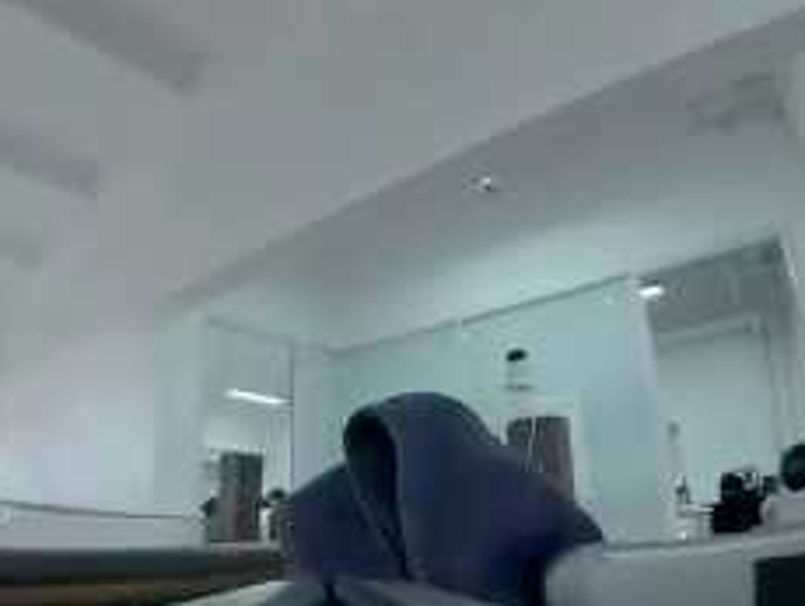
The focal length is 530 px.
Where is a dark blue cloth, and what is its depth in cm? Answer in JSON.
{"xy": [435, 502], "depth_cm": 13.3}
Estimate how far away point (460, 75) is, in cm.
219.3
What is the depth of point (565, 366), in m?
4.10
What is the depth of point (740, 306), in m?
3.77
